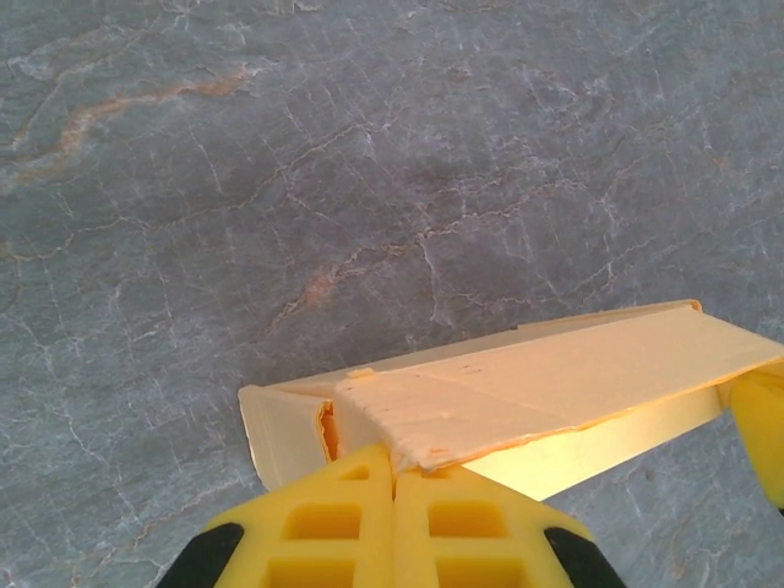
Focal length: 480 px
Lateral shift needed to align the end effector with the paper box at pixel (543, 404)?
right 1.4 inches

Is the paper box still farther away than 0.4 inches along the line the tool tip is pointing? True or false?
true

